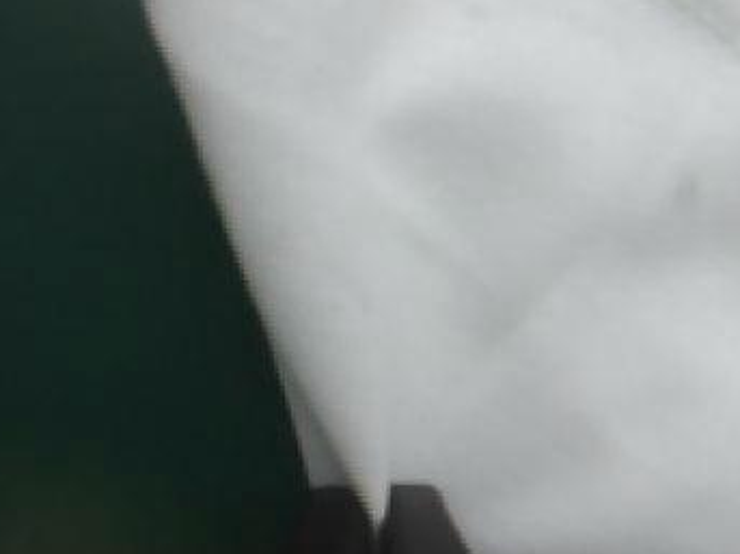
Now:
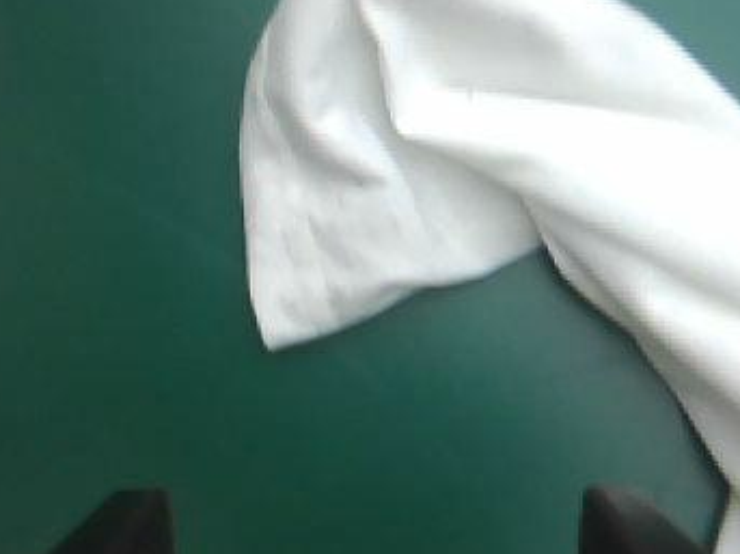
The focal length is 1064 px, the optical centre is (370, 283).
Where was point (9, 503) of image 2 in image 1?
out of view
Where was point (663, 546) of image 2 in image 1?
on the gripper
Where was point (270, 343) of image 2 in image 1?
out of view
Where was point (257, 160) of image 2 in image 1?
out of view
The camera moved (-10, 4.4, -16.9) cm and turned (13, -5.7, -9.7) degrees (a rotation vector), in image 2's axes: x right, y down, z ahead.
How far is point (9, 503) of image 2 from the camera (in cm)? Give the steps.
In image 1: out of view, so can't triangulate
Depth ≈ 29.9 cm
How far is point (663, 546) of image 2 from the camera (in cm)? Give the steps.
In image 1: it moves with the camera, so can't triangulate
Depth ≈ 10.1 cm
